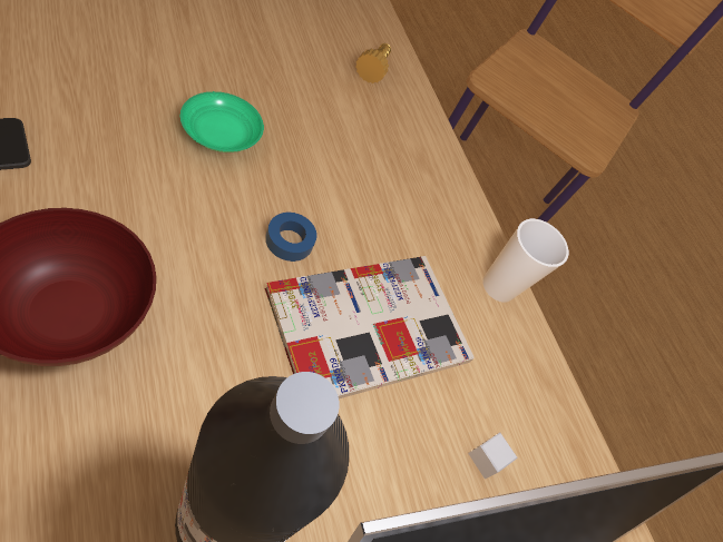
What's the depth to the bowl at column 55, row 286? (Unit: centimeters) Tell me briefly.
Somewhere near 57.4 cm.
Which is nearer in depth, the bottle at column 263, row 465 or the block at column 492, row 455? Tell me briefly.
Pretty sure it's the bottle.
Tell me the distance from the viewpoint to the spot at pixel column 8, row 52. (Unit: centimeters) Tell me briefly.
Roughly 71.5 cm.
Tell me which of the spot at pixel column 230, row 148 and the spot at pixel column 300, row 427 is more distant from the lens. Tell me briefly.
The spot at pixel column 230, row 148, I'd say.
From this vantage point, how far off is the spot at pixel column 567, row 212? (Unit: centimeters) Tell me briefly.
It's roughly 209.4 cm from the lens.
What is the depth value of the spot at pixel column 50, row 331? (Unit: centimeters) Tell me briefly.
Somewhere near 54.9 cm.
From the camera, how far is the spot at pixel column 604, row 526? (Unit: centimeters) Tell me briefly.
It's 51.5 cm away.
